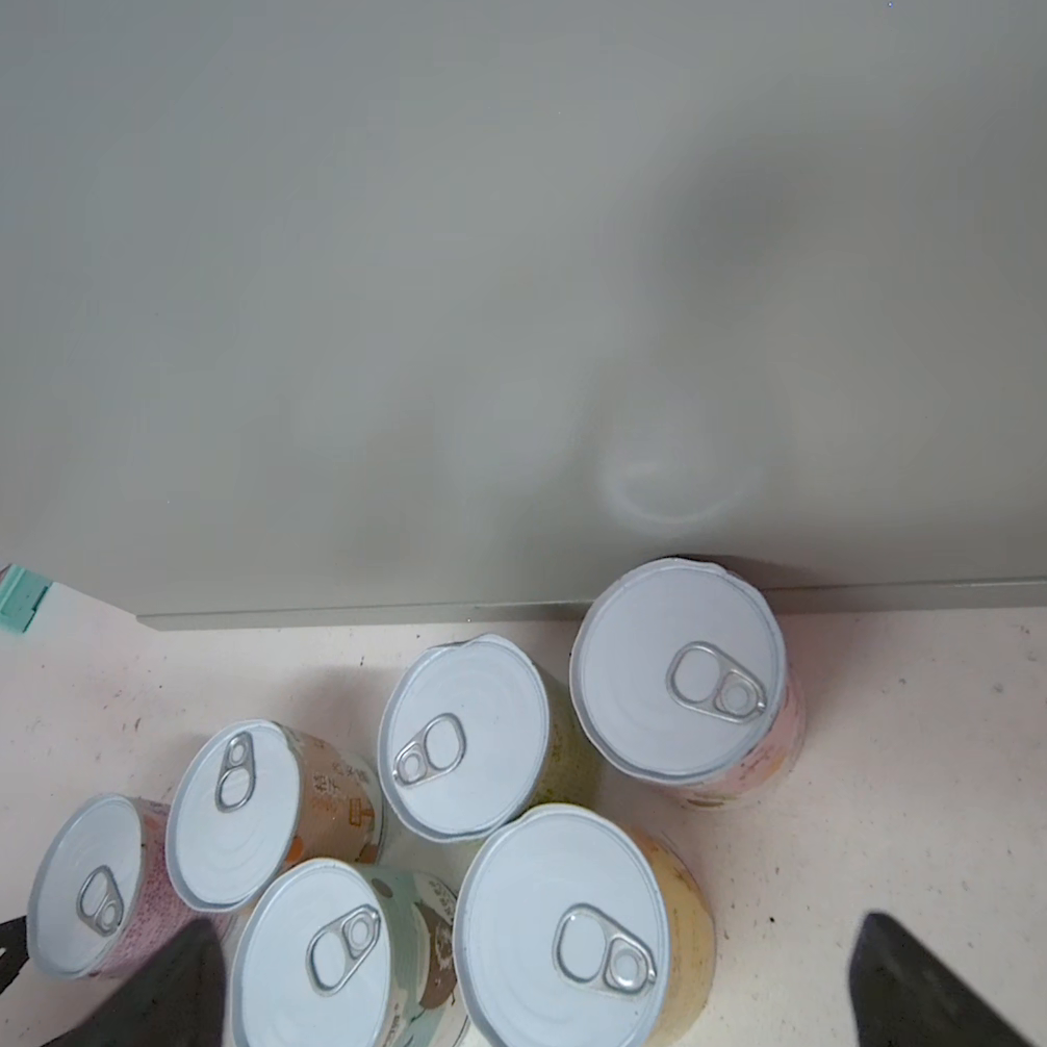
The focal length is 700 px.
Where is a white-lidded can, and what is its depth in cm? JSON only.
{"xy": [687, 698], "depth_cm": 23.5}
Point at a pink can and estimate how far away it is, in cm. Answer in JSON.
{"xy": [104, 911], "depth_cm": 31.4}
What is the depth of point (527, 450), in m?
0.212
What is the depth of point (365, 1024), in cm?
23.9
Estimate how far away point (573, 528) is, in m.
0.255
